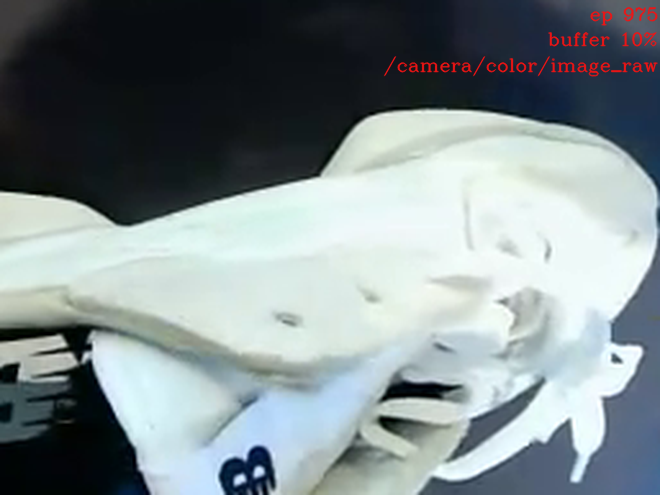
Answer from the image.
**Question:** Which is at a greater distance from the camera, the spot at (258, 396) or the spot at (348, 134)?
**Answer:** spot at (348, 134)

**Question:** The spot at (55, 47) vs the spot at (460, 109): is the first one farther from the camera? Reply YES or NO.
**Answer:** NO

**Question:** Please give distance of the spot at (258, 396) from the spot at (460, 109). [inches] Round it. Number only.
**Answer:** 6

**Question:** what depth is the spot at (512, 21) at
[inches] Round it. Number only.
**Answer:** 8

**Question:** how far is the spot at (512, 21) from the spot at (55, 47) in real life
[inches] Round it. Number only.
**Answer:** 7

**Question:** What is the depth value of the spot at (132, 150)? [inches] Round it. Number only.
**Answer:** 6

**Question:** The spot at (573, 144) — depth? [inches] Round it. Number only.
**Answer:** 6

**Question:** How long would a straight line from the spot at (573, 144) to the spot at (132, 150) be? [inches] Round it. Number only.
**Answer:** 6

